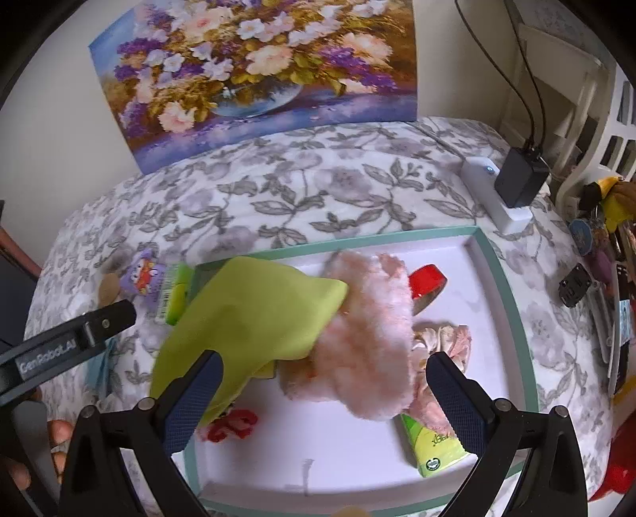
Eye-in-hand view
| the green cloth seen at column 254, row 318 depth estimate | 146 mm |
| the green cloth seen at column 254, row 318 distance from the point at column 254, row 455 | 127 mm |
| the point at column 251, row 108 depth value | 340 mm |
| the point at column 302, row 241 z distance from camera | 258 mm |
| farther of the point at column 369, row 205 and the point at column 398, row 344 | the point at column 369, row 205 |
